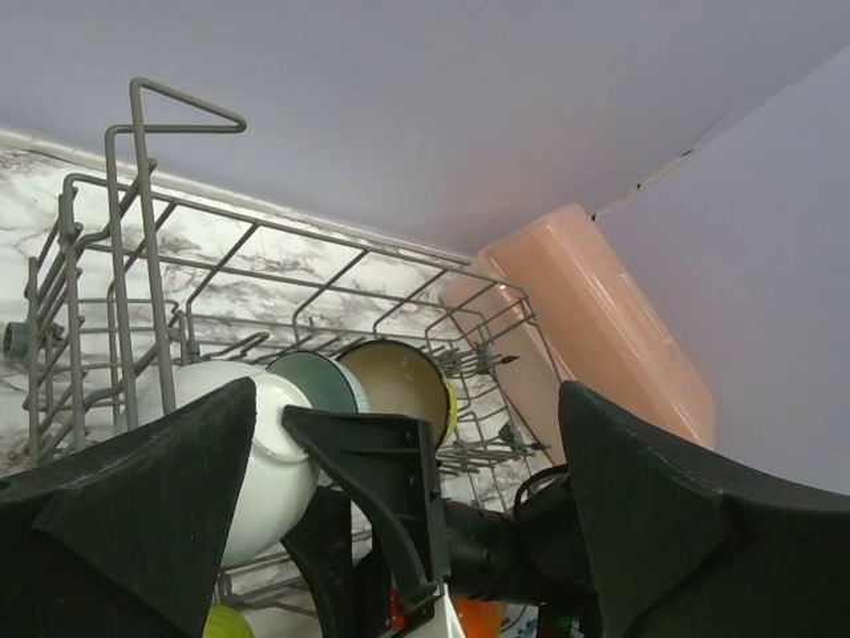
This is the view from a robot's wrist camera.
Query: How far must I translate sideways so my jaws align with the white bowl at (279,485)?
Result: Left: 72 millimeters.
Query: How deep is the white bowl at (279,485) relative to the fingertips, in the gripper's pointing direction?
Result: Approx. 29 millimeters.
